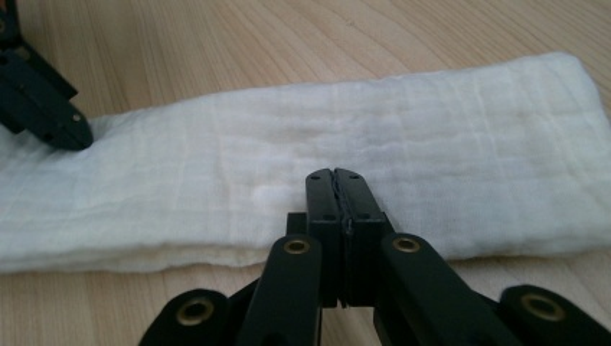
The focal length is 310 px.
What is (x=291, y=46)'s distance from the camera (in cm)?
15.6

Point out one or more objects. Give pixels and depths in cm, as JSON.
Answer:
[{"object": "towel", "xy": [447, 123], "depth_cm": 9.9}]

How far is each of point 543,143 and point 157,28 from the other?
187 mm

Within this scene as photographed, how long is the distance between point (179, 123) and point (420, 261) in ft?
0.29

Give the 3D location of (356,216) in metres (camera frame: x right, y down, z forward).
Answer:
(0.012, 0.010, 0.074)

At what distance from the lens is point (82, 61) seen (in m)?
0.17

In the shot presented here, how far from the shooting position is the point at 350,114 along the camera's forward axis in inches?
4.23

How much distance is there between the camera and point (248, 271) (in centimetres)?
9.4

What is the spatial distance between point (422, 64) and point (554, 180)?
0.252 feet

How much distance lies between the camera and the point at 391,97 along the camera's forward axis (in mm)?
108

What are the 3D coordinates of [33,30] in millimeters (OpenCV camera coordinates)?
(-158, -83, 182)

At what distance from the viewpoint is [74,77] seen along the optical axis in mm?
163

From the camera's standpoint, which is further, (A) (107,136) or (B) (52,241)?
(A) (107,136)

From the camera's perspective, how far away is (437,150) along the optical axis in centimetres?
9.6

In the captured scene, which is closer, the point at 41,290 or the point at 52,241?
the point at 52,241

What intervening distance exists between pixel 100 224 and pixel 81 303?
0.145ft

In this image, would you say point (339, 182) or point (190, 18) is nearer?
point (339, 182)

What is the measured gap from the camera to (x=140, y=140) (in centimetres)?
10.7
